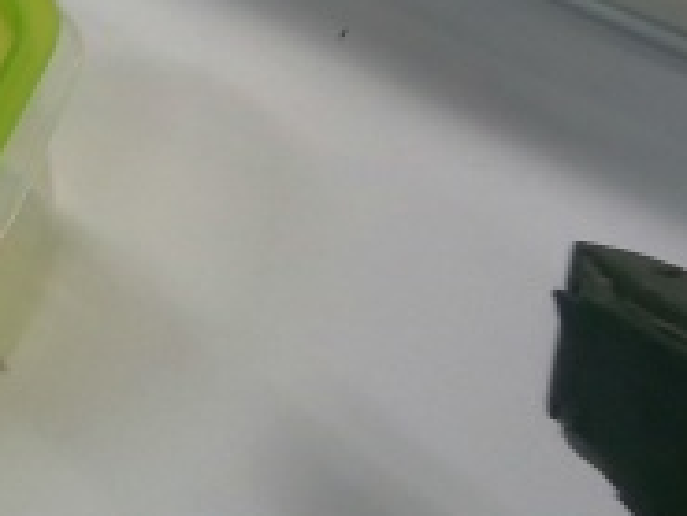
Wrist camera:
### What's the distance to point (x=180, y=402) from the camera position?
Options: 16.1 cm | 29.3 cm
16.1 cm

### For my depth test, please say which of point (x=562, y=31) and point (x=373, y=335) is the farther object.
Options: point (x=373, y=335) | point (x=562, y=31)
point (x=562, y=31)

### how far away is point (x=287, y=87) from the camera in this shot
Options: 20.6 cm | 31.9 cm | 13.3 cm | 8.6 cm
20.6 cm

